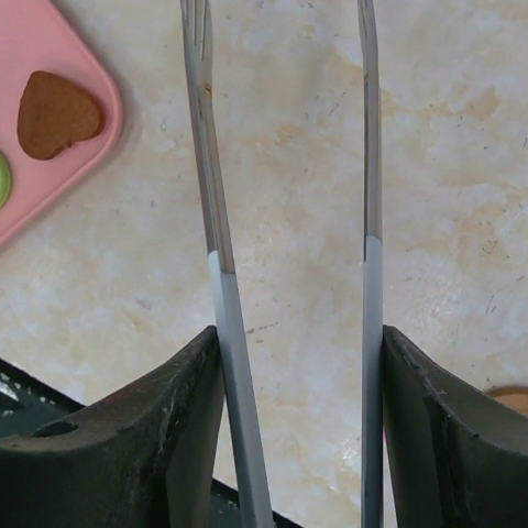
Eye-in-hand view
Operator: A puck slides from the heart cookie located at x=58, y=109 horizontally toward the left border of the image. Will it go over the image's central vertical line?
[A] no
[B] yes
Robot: [A]
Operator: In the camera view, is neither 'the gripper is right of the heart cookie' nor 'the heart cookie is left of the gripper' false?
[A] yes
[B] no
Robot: [A]
